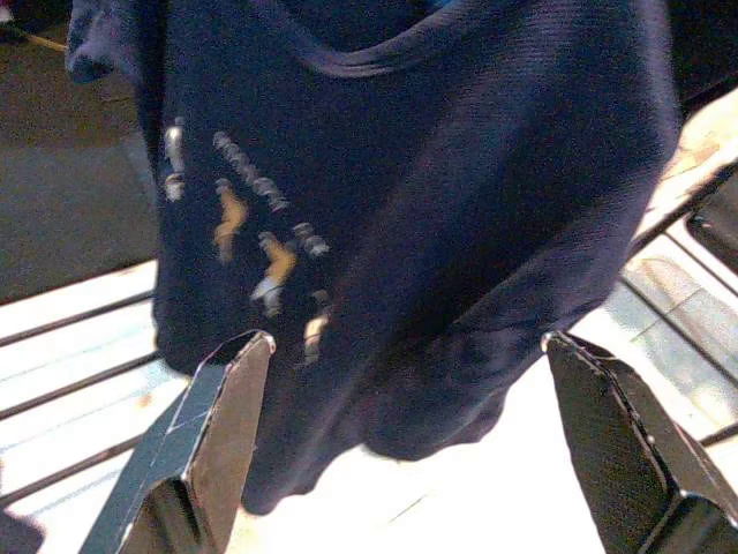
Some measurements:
**Question:** Can you tell if pixel (x=687, y=531) is closer to the camera than pixel (x=206, y=133)? (yes/no)
**Answer:** Yes

**Question:** Give the depth of pixel (x=226, y=380) relative to the camera. Use mm.
**Answer:** Around 83 millimeters

**Question:** Checking: how far is pixel (x=578, y=410) from pixel (x=608, y=359) in mm?
**Answer:** Around 12 millimeters

**Question:** In three-dimensional space, how far apart are pixel (x=236, y=186) and pixel (x=117, y=416) in mm?
**Answer:** Around 579 millimeters

**Question:** Q: distance between pixel (x=226, y=380) and pixel (x=206, y=133) in mm?
**Answer:** Around 310 millimeters

**Question:** Which is closest to the camera between pixel (x=236, y=186) and pixel (x=608, y=359)?
**Answer:** Pixel (x=608, y=359)

